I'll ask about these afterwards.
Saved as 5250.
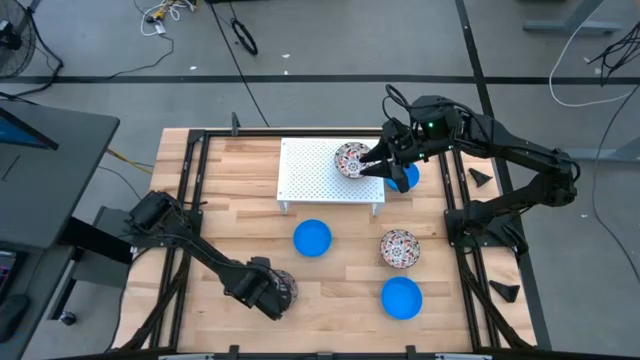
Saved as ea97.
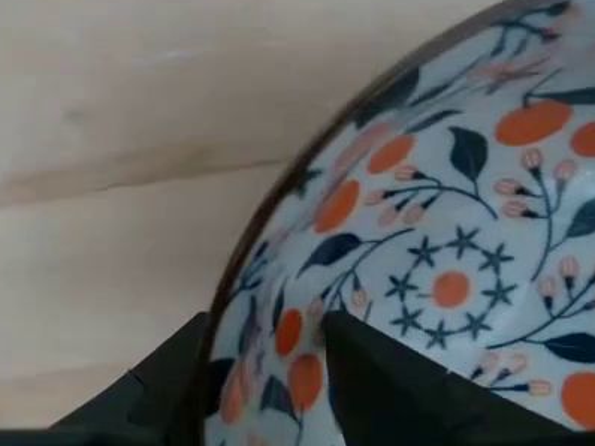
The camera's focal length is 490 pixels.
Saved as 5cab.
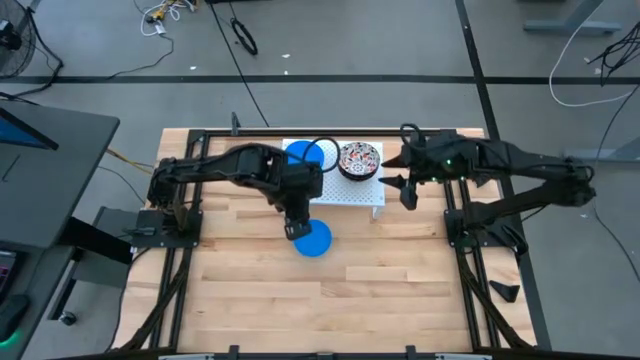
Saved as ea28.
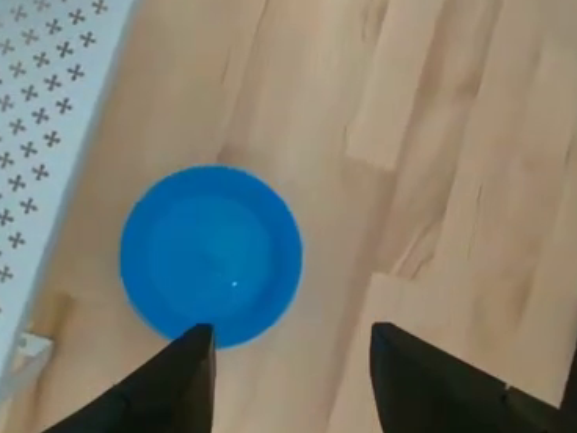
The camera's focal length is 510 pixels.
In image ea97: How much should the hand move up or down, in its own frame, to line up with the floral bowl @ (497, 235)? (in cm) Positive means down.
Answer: -2.1
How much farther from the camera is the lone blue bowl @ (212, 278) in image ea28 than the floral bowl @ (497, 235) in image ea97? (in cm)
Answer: 26.5
